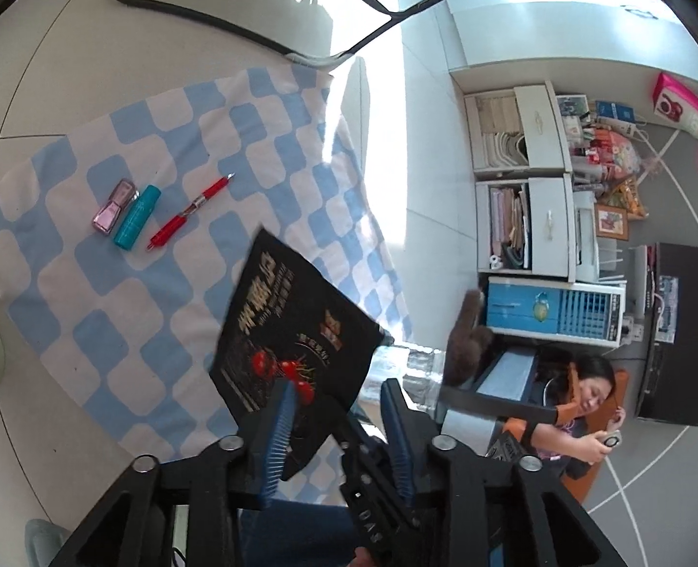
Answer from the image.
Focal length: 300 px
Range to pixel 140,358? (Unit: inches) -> 10 in
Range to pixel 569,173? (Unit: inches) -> 35 in
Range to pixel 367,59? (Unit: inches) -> 22 in
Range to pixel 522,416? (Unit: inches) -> 26 in
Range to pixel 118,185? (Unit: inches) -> 8 in
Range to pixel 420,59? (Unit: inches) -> 31 in
